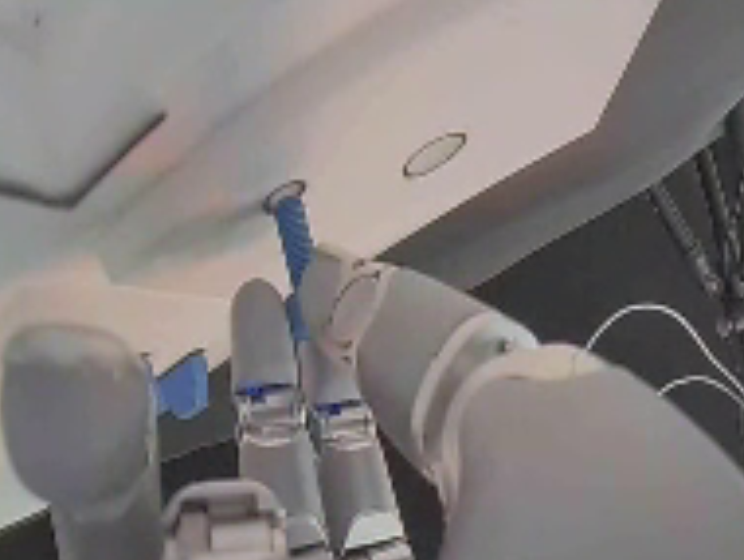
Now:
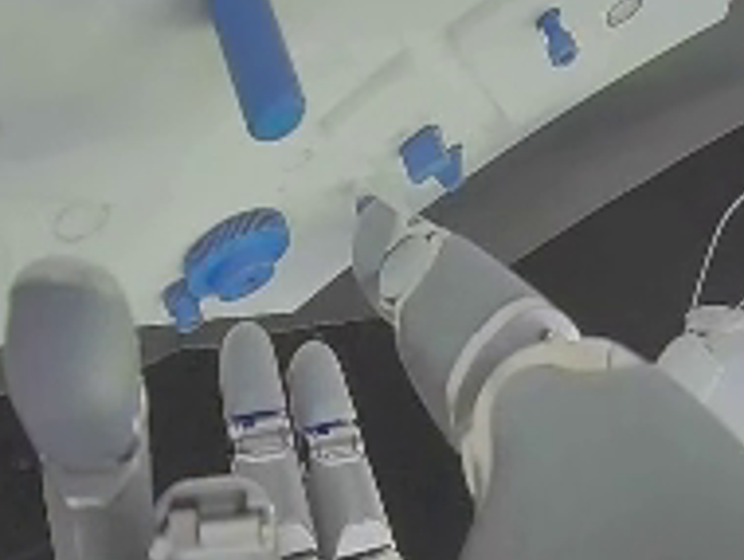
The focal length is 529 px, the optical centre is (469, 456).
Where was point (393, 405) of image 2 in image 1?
hidden
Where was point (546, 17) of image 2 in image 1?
[282, 198]
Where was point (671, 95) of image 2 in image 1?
[519, 212]
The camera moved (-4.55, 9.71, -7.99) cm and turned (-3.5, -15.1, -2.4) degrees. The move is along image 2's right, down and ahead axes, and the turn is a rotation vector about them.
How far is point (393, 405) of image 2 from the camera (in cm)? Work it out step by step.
Match in image 1: hidden, so can't triangulate
Estimated depth ≈ 103.6 cm
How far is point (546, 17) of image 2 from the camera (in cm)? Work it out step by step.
Match in image 1: (282, 198)
Lens distortion: too large to triangulate
Estimated depth ≈ 20.4 cm
